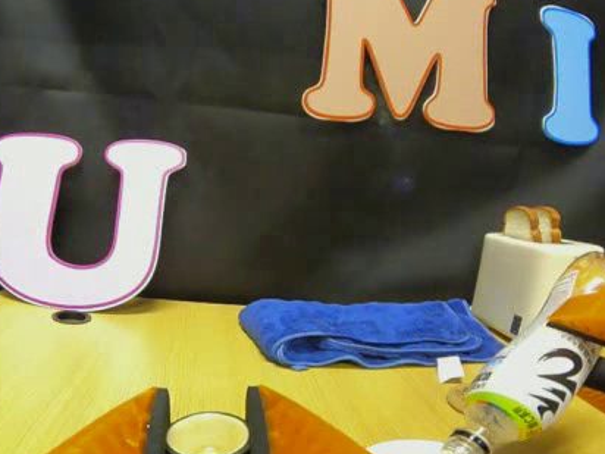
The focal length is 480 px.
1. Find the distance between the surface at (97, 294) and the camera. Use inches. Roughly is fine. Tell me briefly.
The camera sees the surface at (97, 294) at a depth of 22 in.
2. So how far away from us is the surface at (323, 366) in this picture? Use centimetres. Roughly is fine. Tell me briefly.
The distance between the lens and the surface at (323, 366) is 48 cm.
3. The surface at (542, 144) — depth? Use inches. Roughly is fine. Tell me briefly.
From the lens, the surface at (542, 144) is about 28 in away.
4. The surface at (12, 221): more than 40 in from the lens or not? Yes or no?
No
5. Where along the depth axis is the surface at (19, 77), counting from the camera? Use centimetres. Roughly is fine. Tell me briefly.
In camera coordinates, the surface at (19, 77) has a depth of 54 cm.
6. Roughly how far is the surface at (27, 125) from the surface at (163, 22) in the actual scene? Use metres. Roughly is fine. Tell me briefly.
distance from the surface at (27, 125) to the surface at (163, 22) is roughly 0.26 m
